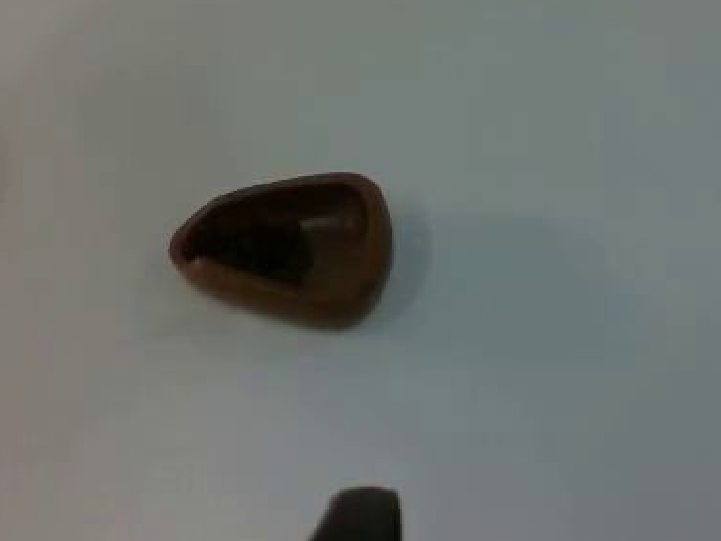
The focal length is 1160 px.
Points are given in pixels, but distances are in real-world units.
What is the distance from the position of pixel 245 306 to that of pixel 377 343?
0.197ft

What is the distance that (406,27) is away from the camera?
60.8 centimetres

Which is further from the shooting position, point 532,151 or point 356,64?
point 356,64

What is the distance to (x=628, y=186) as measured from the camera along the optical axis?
519 millimetres

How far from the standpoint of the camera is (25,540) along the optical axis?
0.441 m

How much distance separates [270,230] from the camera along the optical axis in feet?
1.656

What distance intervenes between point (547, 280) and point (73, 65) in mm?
282

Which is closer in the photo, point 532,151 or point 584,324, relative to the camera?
point 584,324

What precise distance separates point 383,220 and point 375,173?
59 millimetres

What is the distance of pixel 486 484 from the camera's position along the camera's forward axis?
0.432m

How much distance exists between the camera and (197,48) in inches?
24.19

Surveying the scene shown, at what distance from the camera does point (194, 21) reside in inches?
24.77

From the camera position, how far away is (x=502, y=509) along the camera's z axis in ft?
1.391

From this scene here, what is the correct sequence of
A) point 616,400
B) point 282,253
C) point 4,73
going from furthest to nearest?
point 4,73 > point 282,253 > point 616,400

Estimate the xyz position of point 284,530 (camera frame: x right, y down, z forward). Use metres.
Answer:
(-0.028, 0.095, 0.430)

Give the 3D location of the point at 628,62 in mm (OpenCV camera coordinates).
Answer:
(133, -104, 572)

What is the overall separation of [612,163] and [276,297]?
171 millimetres

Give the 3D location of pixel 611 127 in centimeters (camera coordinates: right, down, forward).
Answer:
(11.9, -6.8, 54.4)

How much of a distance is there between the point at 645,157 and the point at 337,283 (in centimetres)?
16.2

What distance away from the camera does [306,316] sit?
1.558 ft

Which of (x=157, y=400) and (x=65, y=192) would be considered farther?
(x=65, y=192)

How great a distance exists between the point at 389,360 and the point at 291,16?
234 millimetres

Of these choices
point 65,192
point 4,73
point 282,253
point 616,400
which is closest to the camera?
point 616,400
